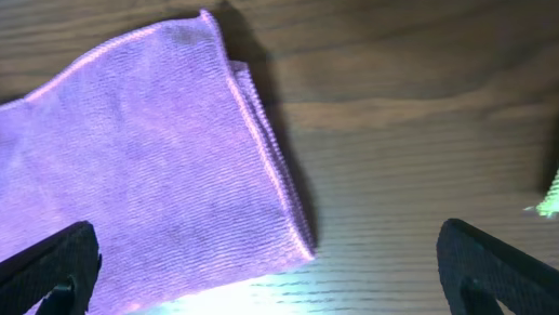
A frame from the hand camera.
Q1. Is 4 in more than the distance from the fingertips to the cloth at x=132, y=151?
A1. no

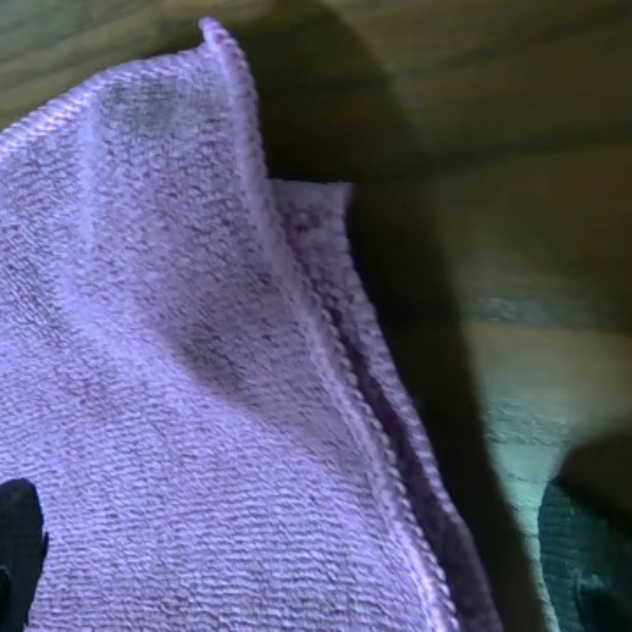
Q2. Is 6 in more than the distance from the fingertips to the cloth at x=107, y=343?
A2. yes

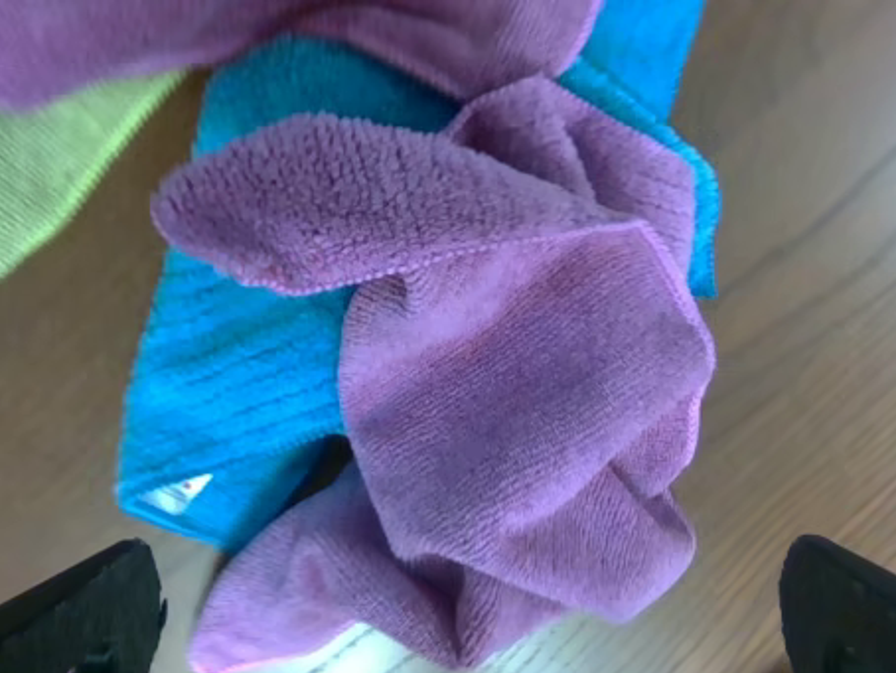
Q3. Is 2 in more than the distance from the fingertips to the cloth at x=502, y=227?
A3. no

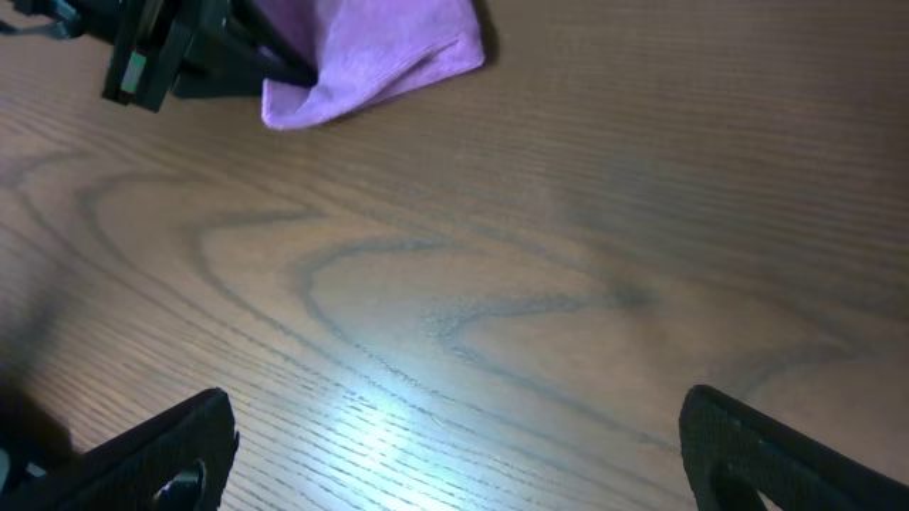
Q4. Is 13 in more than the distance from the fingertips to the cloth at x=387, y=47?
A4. yes

